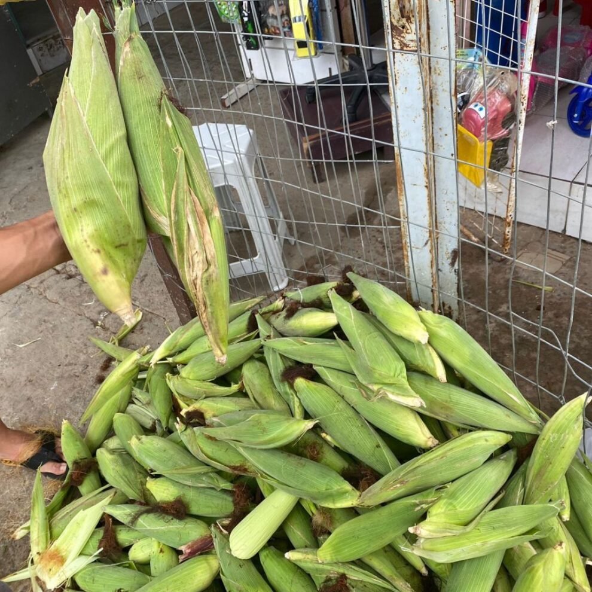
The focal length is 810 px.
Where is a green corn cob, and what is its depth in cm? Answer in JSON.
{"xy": [435, 466], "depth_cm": 124.7}
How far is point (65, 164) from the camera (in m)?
1.143
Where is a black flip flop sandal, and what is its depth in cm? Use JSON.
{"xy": [45, 457], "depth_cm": 175.9}
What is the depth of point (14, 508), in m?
1.747
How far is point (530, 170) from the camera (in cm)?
197.3
